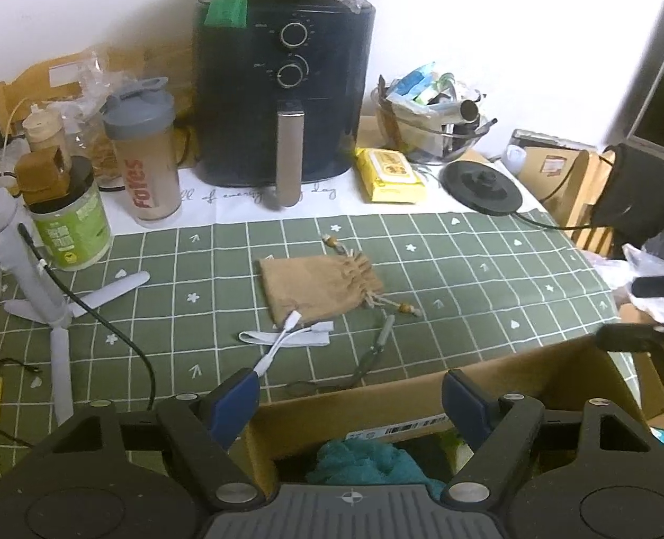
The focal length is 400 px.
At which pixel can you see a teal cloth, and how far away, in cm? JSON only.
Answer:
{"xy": [366, 463], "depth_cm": 21.2}

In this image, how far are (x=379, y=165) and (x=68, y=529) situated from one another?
0.615m

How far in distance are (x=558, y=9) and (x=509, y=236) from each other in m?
0.699

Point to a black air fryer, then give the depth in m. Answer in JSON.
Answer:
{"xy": [286, 92], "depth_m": 0.469}

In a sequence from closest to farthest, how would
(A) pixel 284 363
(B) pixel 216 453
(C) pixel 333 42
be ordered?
(B) pixel 216 453 < (A) pixel 284 363 < (C) pixel 333 42

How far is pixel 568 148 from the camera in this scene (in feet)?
3.459

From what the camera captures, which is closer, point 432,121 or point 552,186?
point 432,121

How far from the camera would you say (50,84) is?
643mm

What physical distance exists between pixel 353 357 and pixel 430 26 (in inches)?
30.41

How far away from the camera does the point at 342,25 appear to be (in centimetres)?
42.4

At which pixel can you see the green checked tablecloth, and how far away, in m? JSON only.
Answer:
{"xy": [461, 272], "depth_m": 0.521}

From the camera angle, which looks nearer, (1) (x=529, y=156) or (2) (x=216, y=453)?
(2) (x=216, y=453)

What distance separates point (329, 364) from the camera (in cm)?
40.5

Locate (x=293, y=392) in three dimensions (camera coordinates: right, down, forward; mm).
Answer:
(-40, 123, 379)

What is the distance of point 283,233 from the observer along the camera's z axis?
0.534 meters

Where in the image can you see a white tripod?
(37,277)

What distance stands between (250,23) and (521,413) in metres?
0.477

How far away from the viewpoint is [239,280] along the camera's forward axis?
468 millimetres

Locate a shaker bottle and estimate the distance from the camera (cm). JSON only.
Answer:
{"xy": [146, 156], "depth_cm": 42.5}

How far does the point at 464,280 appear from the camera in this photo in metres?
0.511

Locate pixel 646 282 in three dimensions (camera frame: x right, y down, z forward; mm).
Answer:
(268, 8, 257)

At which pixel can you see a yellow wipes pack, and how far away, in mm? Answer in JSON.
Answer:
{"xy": [389, 174], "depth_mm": 593}

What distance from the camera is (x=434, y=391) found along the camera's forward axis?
23.1 cm
